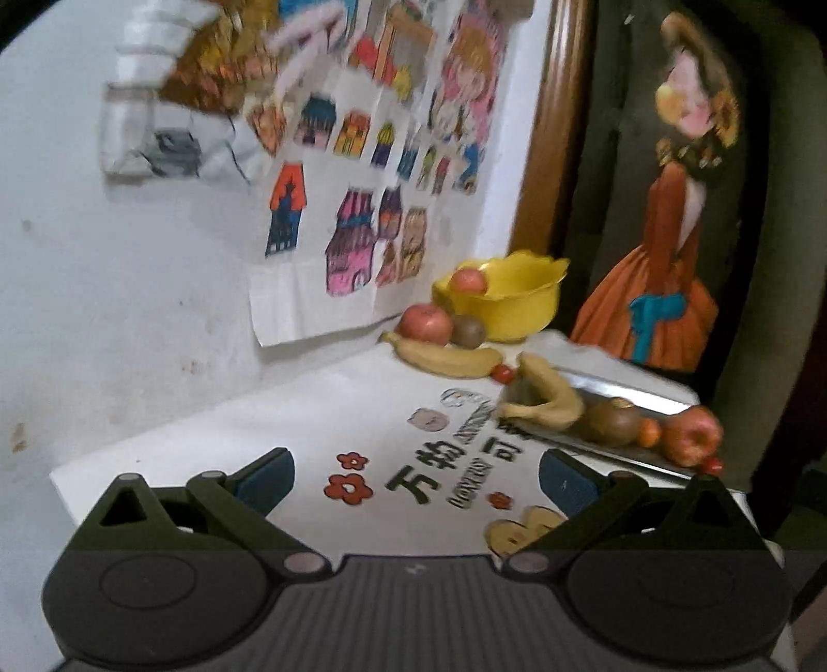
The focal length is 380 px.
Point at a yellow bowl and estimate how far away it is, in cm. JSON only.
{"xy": [521, 302], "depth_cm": 54.3}
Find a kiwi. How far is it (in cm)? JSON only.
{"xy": [469, 334], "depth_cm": 54.7}
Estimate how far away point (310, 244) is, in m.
0.34
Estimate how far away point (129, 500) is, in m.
0.07
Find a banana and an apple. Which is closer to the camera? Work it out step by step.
Banana: pixel (452, 362), depth ≈ 44.1 cm
Apple: pixel (429, 323), depth ≈ 49.5 cm
Depths: 44.1 < 49.5
Closer: banana
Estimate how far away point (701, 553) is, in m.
0.05
